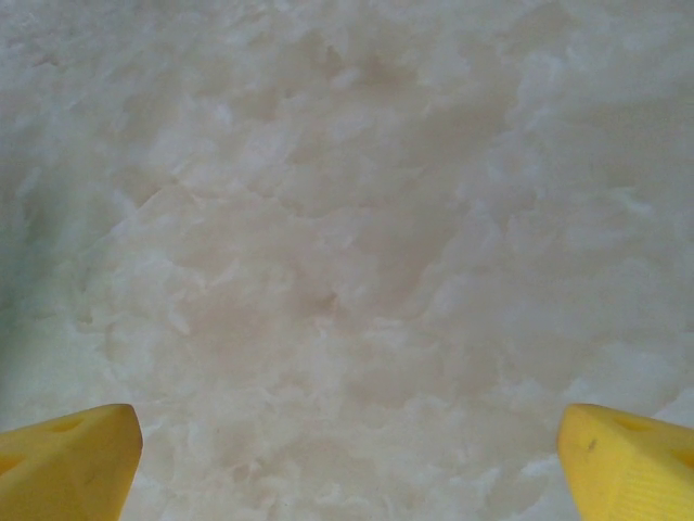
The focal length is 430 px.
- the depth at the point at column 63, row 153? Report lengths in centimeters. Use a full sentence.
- Relative to the camera, the point at column 63, row 153 sits at a depth of 30.1 cm.
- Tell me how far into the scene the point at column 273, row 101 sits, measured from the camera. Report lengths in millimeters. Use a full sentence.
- The point at column 273, row 101 lies at roughly 257 mm from the camera.
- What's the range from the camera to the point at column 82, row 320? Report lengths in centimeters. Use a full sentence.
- The point at column 82, row 320 sits 25.7 cm from the camera.
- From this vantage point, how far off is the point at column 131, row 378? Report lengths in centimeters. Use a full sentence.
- Along the camera's viewing axis, the point at column 131, row 378 is 23.6 cm out.
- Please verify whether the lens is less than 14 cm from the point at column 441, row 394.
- No
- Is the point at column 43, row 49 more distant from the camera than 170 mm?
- Yes
